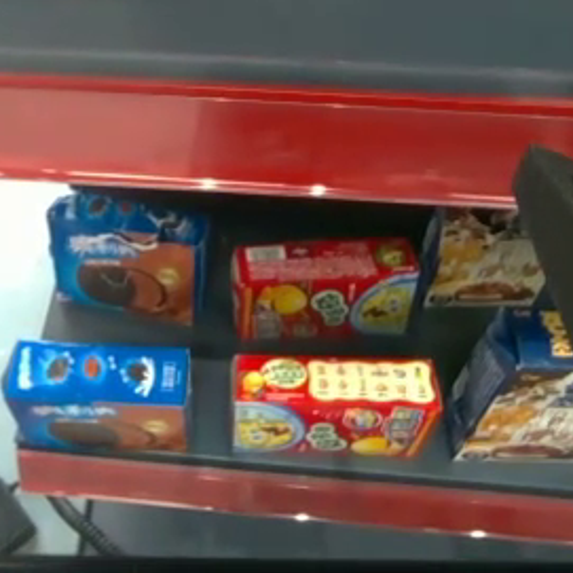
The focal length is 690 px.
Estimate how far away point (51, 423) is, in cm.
51.7
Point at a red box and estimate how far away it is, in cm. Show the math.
Position in the image: (320, 404)
Edge pixels: (234, 404), (439, 408)
Size in the image = √((439 - 234)² + (408 - 404)²) = 205 px
Real size ≈ 14.5 cm
Depth = focal length · real size / size in the image = 690 · 14.5 / 205 = 48.8 cm
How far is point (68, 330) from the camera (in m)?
0.619
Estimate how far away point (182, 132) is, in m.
0.251
